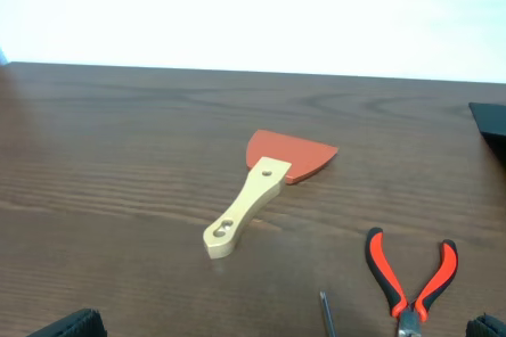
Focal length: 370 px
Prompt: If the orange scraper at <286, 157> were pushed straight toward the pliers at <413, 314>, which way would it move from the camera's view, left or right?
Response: Right.

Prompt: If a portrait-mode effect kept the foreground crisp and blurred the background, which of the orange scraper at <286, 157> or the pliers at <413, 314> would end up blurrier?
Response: The orange scraper.

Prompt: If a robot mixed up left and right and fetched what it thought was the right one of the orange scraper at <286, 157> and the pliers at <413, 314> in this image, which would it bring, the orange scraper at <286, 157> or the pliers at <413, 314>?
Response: The orange scraper.

